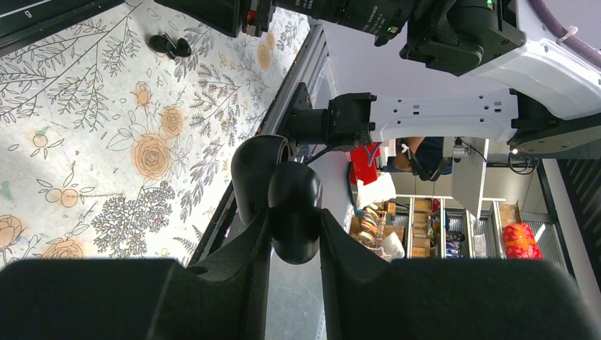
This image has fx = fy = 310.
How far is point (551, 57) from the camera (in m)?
0.269
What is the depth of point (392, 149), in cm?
151.2
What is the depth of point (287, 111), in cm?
53.0
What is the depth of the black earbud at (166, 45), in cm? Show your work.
Physical size ≈ 4.0 cm
Edge pixels: (149, 40), (190, 52)
Size in pixels = √((190 - 149)² + (52 - 40)²) = 43 px
Depth = focal length · physical size / size in pixels = 310 · 4.0 / 43 = 28.8 cm
